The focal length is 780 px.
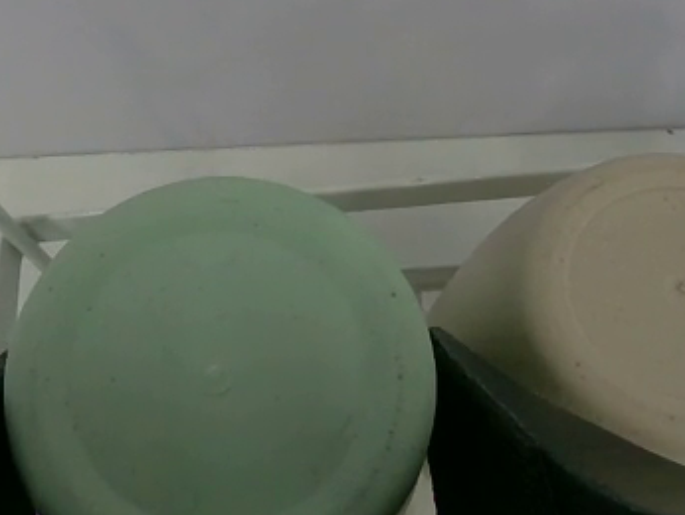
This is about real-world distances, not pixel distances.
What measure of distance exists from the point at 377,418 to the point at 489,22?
0.597 feet

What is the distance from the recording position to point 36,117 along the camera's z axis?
28.3 cm

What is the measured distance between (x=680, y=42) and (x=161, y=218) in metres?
0.216

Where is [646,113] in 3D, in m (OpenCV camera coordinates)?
(0.113, -0.054, 0.306)

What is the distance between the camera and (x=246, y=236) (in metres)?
0.111

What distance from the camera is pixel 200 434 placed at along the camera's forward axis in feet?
0.326

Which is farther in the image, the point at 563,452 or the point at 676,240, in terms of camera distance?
the point at 676,240

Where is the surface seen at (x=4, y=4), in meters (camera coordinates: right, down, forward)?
(-0.103, -0.077, 0.225)

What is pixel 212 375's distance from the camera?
0.103 meters

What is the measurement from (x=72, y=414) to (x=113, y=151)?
0.227 m

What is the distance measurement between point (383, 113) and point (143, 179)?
0.099 metres

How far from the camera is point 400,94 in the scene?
28.5cm

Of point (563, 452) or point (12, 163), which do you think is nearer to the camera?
point (563, 452)

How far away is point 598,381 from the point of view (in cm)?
13.1

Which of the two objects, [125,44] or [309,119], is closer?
[125,44]

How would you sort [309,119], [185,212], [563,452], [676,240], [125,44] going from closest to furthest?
[563,452] → [185,212] → [676,240] → [125,44] → [309,119]

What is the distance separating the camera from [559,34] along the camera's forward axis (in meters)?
0.259

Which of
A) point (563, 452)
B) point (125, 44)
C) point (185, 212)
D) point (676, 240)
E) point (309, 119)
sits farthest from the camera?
point (309, 119)

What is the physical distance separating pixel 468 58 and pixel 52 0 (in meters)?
0.137

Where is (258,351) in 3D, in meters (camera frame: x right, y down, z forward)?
(-0.012, 0.013, 0.104)

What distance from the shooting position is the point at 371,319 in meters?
0.107

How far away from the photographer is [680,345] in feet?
0.433

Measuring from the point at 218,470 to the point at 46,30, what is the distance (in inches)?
7.49
